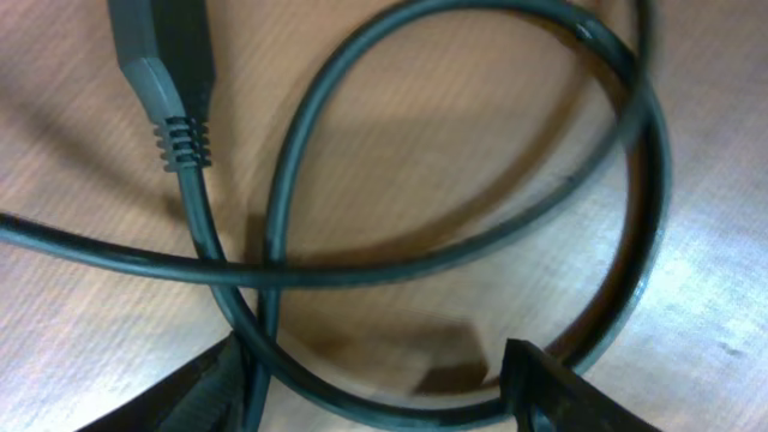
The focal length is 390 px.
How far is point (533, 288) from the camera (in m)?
0.105
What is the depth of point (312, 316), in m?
0.100
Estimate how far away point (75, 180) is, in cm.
9.6
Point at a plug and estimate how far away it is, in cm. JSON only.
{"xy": [161, 34], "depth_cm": 7.9}
